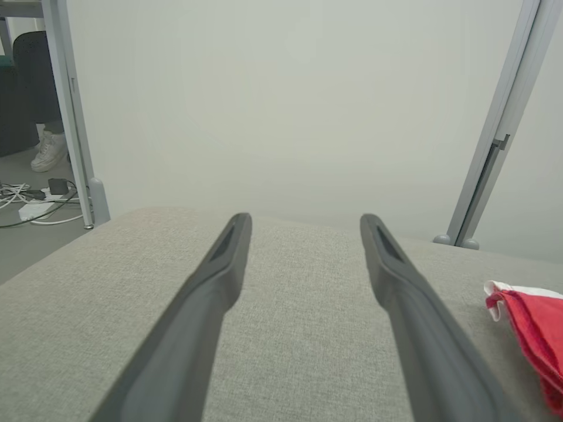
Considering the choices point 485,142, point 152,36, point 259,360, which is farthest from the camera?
point 152,36

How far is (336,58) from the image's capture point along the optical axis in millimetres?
582

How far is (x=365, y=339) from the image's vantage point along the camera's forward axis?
0.806 feet

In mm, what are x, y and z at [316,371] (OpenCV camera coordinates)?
(27, 124, 221)

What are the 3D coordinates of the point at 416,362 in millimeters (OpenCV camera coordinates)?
(29, 33, 60)

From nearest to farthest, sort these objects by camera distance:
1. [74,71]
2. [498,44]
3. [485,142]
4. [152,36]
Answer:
[498,44]
[485,142]
[152,36]
[74,71]

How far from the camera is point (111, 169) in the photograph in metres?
0.861

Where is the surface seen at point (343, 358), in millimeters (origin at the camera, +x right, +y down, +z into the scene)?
(51, 120, 229)

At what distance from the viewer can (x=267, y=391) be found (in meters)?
0.209

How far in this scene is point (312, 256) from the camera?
0.360 m

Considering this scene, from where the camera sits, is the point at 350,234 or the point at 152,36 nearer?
the point at 350,234

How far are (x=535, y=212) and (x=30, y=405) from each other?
86.8 centimetres

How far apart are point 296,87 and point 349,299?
0.501 m

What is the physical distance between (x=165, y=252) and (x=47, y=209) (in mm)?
1147

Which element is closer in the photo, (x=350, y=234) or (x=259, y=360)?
(x=259, y=360)

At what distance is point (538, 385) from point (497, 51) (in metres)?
0.583

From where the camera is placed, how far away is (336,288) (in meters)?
0.304

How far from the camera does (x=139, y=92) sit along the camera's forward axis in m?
0.734

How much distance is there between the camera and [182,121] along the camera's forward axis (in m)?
0.737

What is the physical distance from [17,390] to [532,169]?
0.846 meters

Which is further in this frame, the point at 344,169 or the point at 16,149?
the point at 16,149

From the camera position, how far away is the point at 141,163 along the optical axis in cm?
82.3

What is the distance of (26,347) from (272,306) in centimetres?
19.8
